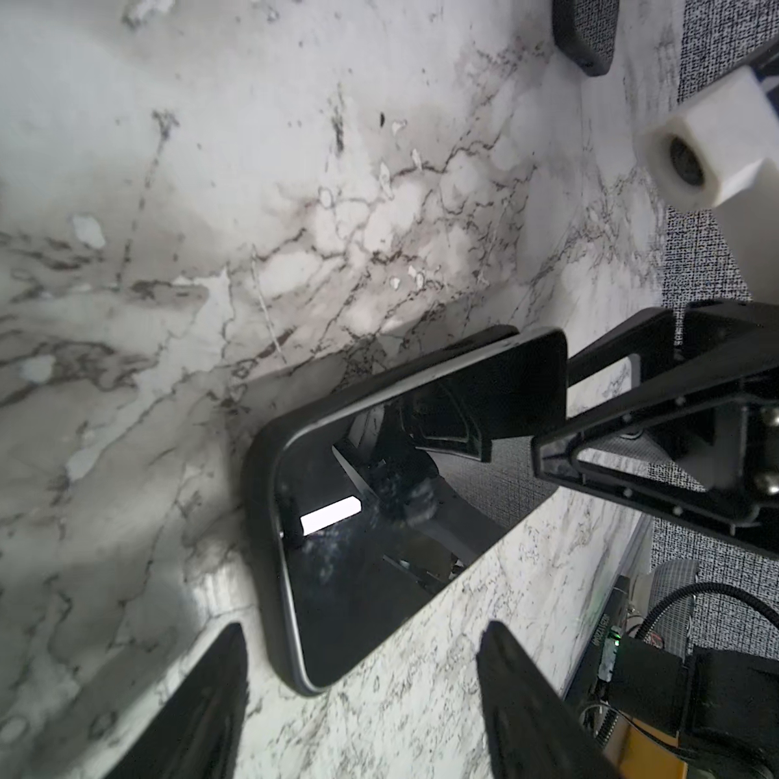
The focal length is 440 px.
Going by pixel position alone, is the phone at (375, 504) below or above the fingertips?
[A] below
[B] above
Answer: [B] above
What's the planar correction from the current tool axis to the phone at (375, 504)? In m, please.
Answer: Right 0.006m, then up 0.008m
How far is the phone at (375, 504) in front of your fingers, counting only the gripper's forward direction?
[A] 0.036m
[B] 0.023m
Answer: [A] 0.036m
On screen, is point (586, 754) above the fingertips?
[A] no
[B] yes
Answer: [A] no
